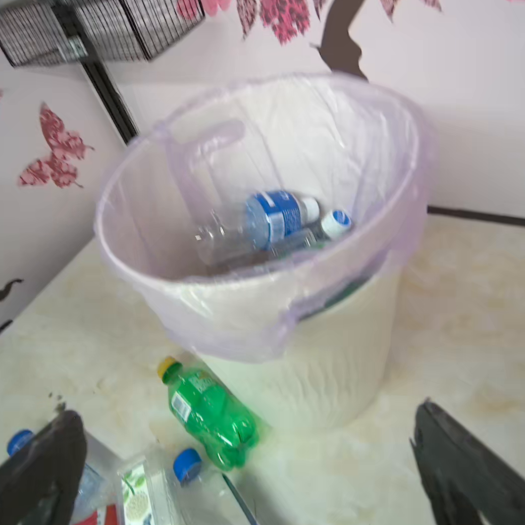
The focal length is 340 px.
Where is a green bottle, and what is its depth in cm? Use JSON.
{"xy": [213, 414], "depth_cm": 38.6}
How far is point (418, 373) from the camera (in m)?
0.410
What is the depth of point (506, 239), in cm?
49.8
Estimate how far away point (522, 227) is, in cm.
50.6
